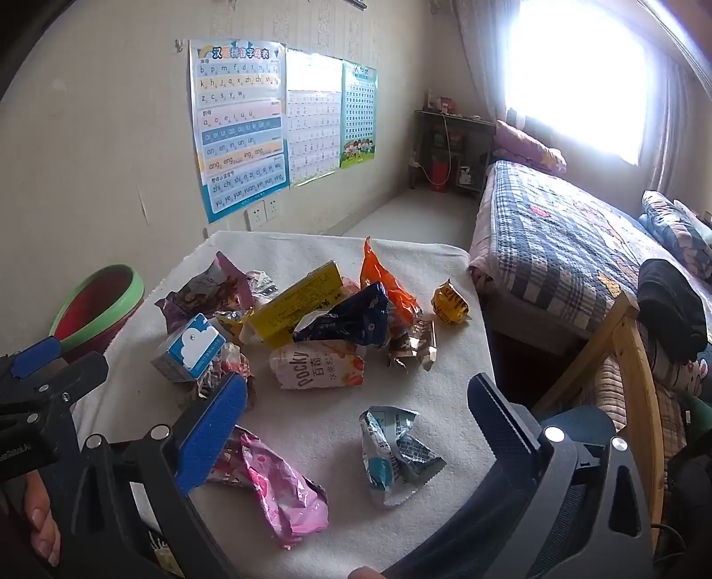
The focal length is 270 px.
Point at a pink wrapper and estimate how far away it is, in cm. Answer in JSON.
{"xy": [276, 486], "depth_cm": 17.0}
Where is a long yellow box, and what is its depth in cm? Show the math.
Position in the image: (294, 307)
Edges: (259, 335), (341, 279)
Apparent size = √((341 − 259)² + (335 − 279)²) = 99 px
True size ≈ 10.8 cm
Distance = focal length × true size / apparent size = 270 × 10.8 / 99 = 29.5 cm
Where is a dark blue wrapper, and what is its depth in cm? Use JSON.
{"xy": [352, 319], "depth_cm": 28.5}
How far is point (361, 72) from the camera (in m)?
1.07
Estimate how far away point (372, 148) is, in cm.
149.4
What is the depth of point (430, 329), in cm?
31.4
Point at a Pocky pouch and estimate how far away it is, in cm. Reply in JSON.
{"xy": [321, 363], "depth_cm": 26.2}
